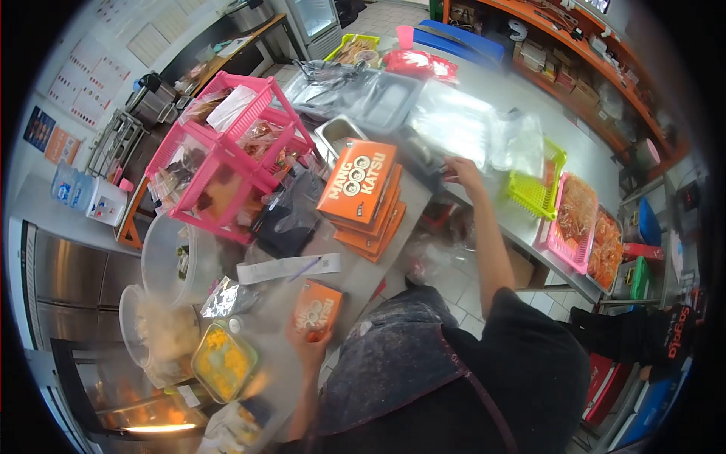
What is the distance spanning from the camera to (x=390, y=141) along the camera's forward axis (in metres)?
0.641

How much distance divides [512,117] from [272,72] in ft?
7.754

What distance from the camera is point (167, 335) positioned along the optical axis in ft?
1.698

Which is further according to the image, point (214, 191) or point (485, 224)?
point (214, 191)

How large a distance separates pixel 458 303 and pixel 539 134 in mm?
1015

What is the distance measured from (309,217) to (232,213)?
0.729ft

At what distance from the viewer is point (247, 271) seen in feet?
1.969

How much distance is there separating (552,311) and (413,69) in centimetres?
163.8

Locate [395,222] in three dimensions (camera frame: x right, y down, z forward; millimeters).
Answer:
(95, -31, 601)

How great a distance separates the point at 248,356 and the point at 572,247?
112.4cm

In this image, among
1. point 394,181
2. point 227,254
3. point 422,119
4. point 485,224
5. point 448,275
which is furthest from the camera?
point 448,275

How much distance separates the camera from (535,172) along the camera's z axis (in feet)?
1.897

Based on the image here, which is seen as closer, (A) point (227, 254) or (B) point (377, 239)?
(B) point (377, 239)

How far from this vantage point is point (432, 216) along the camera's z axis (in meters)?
1.258

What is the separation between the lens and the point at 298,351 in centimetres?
49.9

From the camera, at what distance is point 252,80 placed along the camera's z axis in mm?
445

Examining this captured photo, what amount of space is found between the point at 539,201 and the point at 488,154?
231mm

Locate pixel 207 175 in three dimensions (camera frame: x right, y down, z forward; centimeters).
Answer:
(-33.5, -13.1, 42.5)

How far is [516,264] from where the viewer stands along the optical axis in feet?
3.085

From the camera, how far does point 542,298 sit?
44.45 inches

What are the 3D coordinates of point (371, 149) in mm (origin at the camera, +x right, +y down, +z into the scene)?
(25, -177, 461)

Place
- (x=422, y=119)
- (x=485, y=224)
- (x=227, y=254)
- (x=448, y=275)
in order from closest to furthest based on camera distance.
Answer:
(x=485, y=224) < (x=227, y=254) < (x=422, y=119) < (x=448, y=275)

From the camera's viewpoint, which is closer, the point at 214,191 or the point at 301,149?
the point at 214,191
